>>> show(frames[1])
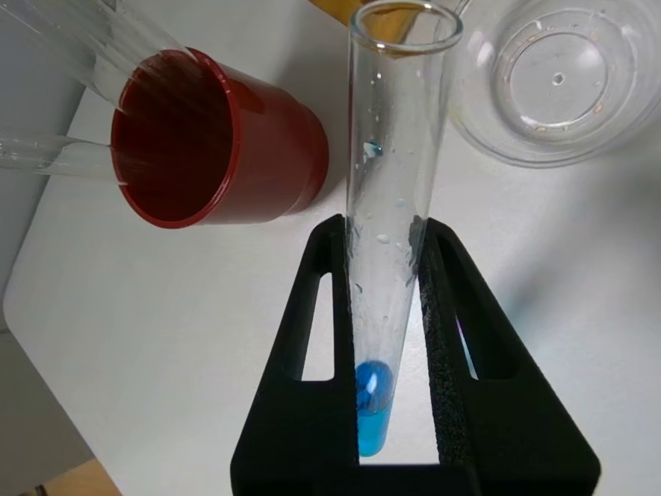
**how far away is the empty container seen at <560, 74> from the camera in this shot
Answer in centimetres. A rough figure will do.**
22 centimeters

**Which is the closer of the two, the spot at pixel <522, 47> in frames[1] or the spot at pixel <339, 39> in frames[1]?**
the spot at pixel <522, 47> in frames[1]

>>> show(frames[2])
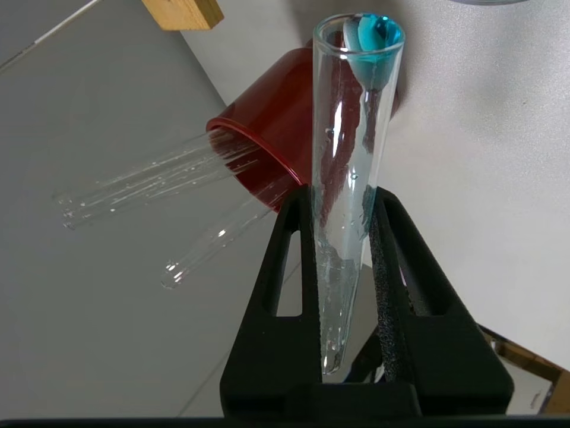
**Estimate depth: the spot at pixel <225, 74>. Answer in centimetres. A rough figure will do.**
36 centimeters

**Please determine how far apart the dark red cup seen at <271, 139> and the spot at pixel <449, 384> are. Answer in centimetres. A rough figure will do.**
14 centimeters

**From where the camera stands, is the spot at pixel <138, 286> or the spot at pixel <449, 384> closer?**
the spot at pixel <449, 384>

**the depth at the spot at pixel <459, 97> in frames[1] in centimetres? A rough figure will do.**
24 centimeters

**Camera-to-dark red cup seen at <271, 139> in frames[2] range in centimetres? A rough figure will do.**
18 centimeters

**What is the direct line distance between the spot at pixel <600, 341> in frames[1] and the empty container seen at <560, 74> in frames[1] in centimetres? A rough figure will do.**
13 centimeters

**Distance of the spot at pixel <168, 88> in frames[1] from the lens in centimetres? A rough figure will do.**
24 centimeters

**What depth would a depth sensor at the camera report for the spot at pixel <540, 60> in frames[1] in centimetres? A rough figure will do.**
22 centimeters

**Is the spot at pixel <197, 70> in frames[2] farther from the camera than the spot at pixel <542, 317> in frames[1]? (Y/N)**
Y

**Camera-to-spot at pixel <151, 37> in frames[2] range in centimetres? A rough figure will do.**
35 centimeters

